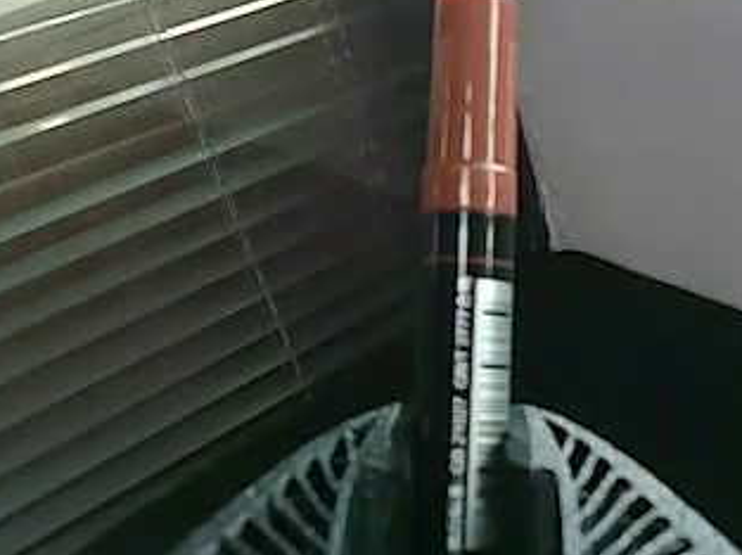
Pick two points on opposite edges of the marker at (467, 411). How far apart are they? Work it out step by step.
Actual size: about 1.1 cm
Opposite edges: (415, 410), (508, 413)
Apparent size = sqrt((508 - 415)^2 + (413 - 410)^2) = 93 px
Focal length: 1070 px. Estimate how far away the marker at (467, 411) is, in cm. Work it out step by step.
Depth = focal length * actual size / apparent size = 1070 * 1.1 / 93 = 12.7 cm
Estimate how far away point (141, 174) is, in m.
0.568
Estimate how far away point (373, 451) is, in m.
0.121
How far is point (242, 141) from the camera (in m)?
0.599
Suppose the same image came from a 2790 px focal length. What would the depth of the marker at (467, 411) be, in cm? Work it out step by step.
Depth = focal length * actual size / apparent size = 2790 * 1.1 / 93 = 33.0 cm
